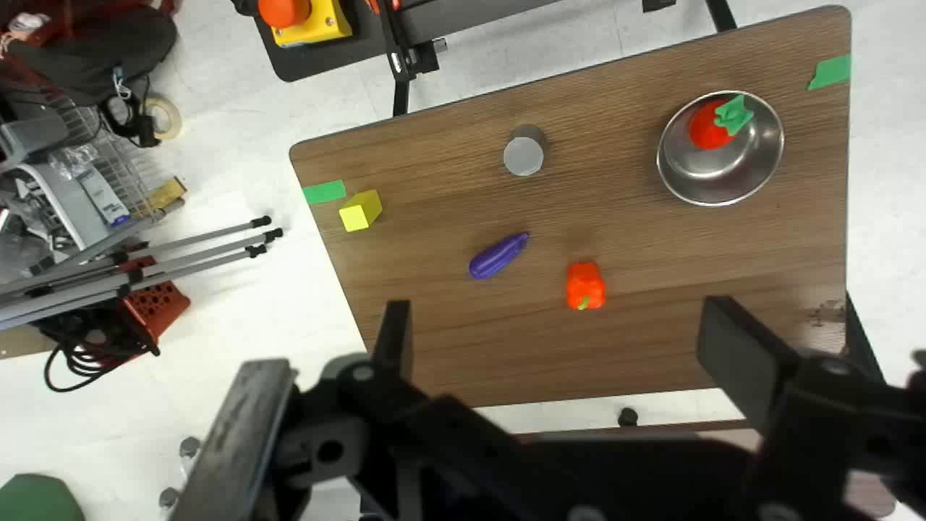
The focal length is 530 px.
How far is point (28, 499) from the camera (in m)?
2.280
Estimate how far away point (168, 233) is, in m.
1.627
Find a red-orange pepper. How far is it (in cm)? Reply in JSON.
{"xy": [585, 285], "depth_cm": 63.4}
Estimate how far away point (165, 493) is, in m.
2.232
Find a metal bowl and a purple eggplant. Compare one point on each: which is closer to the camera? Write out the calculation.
Metal bowl: pixel (720, 184), depth ≈ 58.7 cm
Purple eggplant: pixel (499, 255), depth ≈ 66.2 cm
Compare the depths: 58.7 < 66.2
Answer: metal bowl
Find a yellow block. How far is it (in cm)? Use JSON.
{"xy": [361, 210], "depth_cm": 63.5}
